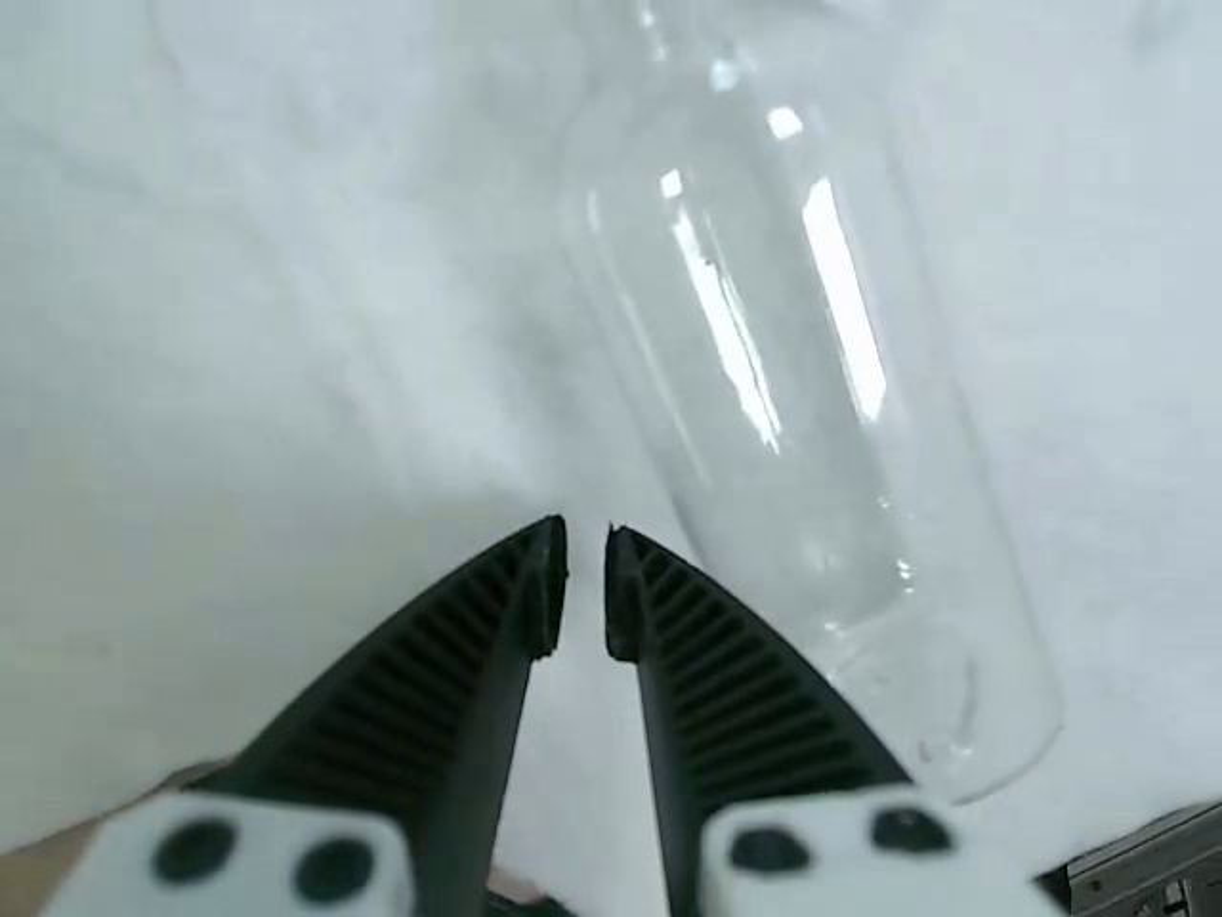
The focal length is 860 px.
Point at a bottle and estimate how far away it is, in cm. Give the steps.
Pixel: (739, 224)
Endpoints: (644, 435), (946, 360)
Size in pixels = √((946 − 644)² + (435 − 360)²) = 311 px
True size ≈ 5.4 cm
Distance = focal length × true size ÷ size in pixels = 860 × 5.4 ÷ 311 = 14.9 cm
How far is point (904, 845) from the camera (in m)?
0.07
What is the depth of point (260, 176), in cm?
12.4
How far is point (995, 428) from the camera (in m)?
0.15
